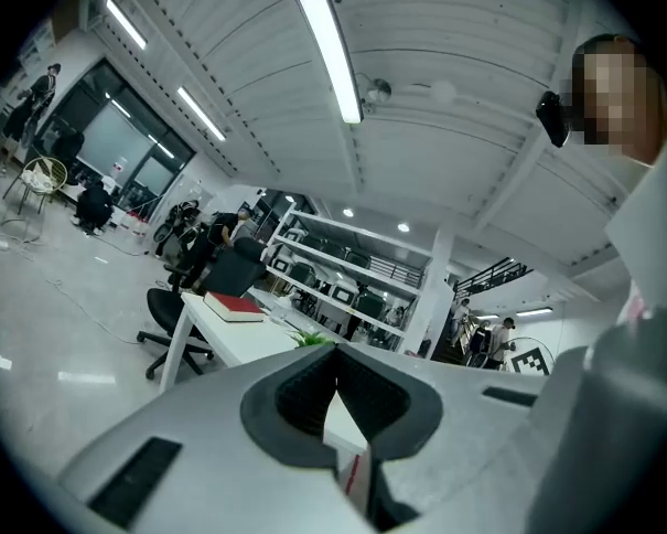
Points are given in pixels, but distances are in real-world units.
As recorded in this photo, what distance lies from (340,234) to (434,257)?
3.841 ft

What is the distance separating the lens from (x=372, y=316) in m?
1.618

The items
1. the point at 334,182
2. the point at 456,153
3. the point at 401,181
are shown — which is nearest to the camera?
the point at 456,153

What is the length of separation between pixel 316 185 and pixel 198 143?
10.493ft

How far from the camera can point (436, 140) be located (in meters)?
1.291

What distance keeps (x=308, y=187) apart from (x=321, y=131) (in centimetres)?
124.1

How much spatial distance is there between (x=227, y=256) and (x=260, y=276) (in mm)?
419

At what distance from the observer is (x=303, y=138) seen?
6.746 ft

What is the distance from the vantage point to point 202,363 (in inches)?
41.91

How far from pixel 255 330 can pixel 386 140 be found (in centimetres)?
218.4

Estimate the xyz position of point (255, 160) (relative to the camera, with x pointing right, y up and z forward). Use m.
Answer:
(-1.709, 2.323, 3.041)

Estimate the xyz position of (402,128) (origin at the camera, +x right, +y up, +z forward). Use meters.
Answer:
(0.731, 1.442, 1.351)

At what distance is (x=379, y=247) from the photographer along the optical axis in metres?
1.985

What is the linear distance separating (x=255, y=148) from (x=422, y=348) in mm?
5483

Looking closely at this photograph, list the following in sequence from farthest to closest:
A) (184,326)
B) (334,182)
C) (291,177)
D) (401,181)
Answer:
(291,177)
(334,182)
(401,181)
(184,326)

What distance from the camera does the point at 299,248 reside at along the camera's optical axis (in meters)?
2.020

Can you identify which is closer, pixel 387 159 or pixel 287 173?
pixel 387 159

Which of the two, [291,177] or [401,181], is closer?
[401,181]

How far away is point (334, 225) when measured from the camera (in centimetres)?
193.5

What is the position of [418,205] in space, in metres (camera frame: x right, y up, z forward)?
(1.292, 0.925, 2.277)

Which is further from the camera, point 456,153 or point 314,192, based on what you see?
point 314,192

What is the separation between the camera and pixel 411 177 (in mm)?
1922

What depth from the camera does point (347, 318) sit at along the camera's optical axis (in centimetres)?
323.4
